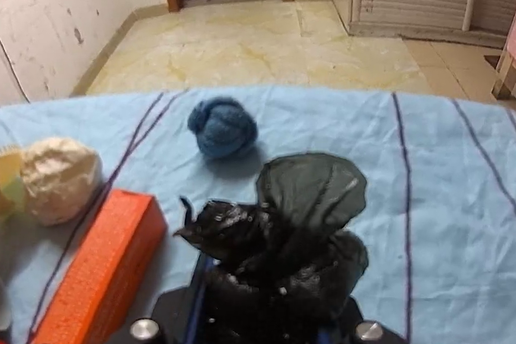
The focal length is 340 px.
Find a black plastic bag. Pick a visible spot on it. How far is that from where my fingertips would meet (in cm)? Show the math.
Where the fingertips would meet: pixel (257, 280), depth ≈ 12.9 cm
Black plastic bag: pixel (287, 271), depth ≈ 8.7 cm
Forward = object depth − fingertip depth = 8.7 − 12.9 = -4.2 cm
Right of the fingertips ≈ 0.7 cm
Down from the fingertips ≈ -1.4 cm
Distance = √(forward² + right² + down²) = √((-4.2)² + 0.7² + (-1.4)²) = 4.5 cm
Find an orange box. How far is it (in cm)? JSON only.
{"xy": [93, 298], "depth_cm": 11.9}
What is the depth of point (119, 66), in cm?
178.3
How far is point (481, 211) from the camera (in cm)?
14.8
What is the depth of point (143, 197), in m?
0.149
